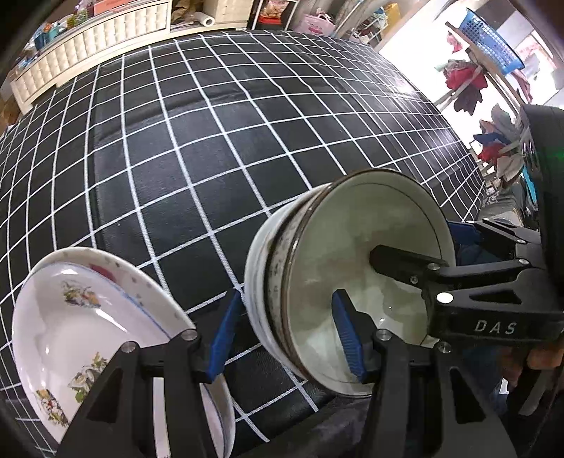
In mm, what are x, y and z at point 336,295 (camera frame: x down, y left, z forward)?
(31, -27, 110)

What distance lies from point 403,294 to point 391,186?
0.239ft

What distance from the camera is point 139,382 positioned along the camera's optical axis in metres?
0.050

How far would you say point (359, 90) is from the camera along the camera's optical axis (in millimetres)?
312

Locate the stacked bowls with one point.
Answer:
(349,292)

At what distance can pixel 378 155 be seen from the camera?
0.257 meters

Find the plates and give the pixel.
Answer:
(91, 334)

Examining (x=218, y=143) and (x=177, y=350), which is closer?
(x=177, y=350)

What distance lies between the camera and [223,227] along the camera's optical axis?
0.553ft

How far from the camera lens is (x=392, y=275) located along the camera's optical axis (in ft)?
0.374

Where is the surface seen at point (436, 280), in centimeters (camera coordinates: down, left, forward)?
(2.1, -7.4, 8.4)

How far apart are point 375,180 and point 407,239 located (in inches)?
1.95

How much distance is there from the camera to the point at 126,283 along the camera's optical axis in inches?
3.79

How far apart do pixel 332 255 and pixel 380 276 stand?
1.63 inches

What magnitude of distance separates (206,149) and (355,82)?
0.328m

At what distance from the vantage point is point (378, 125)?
28.4cm

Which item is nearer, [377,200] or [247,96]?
[377,200]

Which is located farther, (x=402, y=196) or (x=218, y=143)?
(x=218, y=143)

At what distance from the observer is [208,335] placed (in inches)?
3.07
